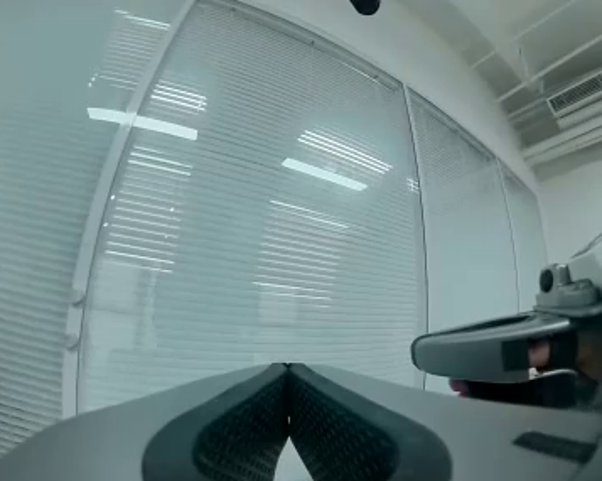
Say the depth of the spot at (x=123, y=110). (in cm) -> The spot at (x=123, y=110) is at a depth of 52.4 centimeters.
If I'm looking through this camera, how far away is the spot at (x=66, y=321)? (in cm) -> The depth of the spot at (x=66, y=321) is 39.3 centimeters.
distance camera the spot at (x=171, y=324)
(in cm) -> The spot at (x=171, y=324) is at a depth of 51.5 centimeters.
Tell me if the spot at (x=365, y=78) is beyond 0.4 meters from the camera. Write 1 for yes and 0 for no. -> 1
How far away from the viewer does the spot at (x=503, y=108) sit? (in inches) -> The distance from the camera to the spot at (x=503, y=108) is 89.0 inches.
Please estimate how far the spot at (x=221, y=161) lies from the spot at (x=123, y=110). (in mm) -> The 3D distance between the spot at (x=221, y=161) and the spot at (x=123, y=110) comes to 295 millimeters.
